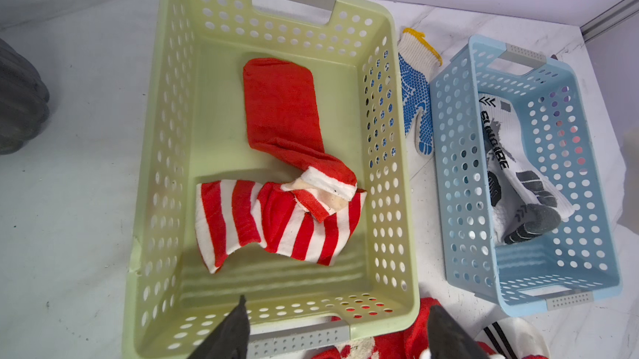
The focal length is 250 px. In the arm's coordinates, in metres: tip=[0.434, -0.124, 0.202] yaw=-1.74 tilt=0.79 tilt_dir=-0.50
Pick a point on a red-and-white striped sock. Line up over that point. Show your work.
Red-and-white striped sock: pixel (246, 212)
Spot straight below the gripper: (288, 276)
Offset right in the image ≈ -0.045 m
Offset up in the image ≈ 0.054 m
Image right, in the arm's axes = (cos(yaw), sin(yaw)) = (cos(-1.74), sin(-1.74)) = (-0.168, -0.986)
Image up, in the arm's axes = (-sin(yaw), cos(yaw)) = (0.986, -0.168)
Move = offset right × image right + offset up × image up = -0.045 × (-0.168, -0.986) + 0.054 × (0.986, -0.168) = (0.061, 0.035) m
New position = tip + move = (0.434, -0.124) + (0.061, 0.035) = (0.495, -0.089) m
Length of the move = √(0.061² + 0.035²) = 0.070 m
Lined up before moving (within 0.02 m)? 0.070 ≥ 0.02, so no
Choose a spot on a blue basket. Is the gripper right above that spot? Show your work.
Blue basket: pixel (559, 270)
Spot straight below the gripper: (288, 276)
Offset right in the image ≈ 0.392 m
Offset up in the image ≈ -0.002 m
Image right, in the arm's axes = (cos(yaw), sin(yaw)) = (cos(-1.74), sin(-1.74)) = (-0.168, -0.986)
Image up, in the arm's axes = (-sin(yaw), cos(yaw)) = (0.986, -0.168)
Move = offset right × image right + offset up × image up = 0.392 × (-0.168, -0.986) + (-0.002) × (0.986, -0.168) = (-0.068, -0.386) m
New position = tip + move = (0.434, -0.124) + (-0.068, -0.386) = (0.366, -0.510) m
Length of the move = √((-0.068)² + (-0.386)²) = 0.392 m
Lined up (within 0.02 m)? 0.392 ≥ 0.02, so no
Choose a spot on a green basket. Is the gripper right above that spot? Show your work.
Green basket: pixel (214, 32)
Spot straight below the gripper: (288, 276)
Offset right in the image ≈ -0.095 m
Offset up in the image ≈ 0.238 m
Image right, in the arm's axes = (cos(yaw), sin(yaw)) = (cos(-1.74), sin(-1.74)) = (-0.168, -0.986)
Image up, in the arm's axes = (-sin(yaw), cos(yaw)) = (0.986, -0.168)
Move = offset right × image right + offset up × image up = -0.095 × (-0.168, -0.986) + 0.238 × (0.986, -0.168) = (0.251, 0.054) m
New position = tip + move = (0.434, -0.124) + (0.251, 0.054) = (0.685, -0.070) m
Length of the move = √(0.251² + 0.054²) = 0.257 m
Lined up (within 0.02 m)? 0.257 ≥ 0.02, so no
